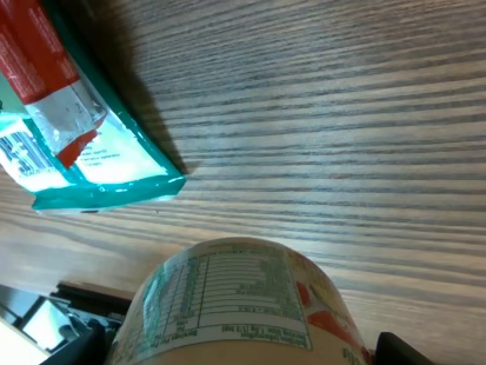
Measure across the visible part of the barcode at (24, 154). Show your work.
True size ≈ 2.9 cm
Edges: (9, 134), (38, 172)
Size in the image = √((38 − 9)² + (172 − 134)²) = 48 px
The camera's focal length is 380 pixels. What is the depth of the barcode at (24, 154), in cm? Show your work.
Distance from the camera = focal length × true size ÷ size in the image = 380 × 2.9 ÷ 48 = 23.0 cm
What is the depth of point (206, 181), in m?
0.22
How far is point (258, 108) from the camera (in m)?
0.16
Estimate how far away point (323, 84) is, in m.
0.14
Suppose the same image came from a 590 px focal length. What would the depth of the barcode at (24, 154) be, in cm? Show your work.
Distance from the camera = focal length × true size ÷ size in the image = 590 × 2.9 ÷ 48 = 35.6 cm
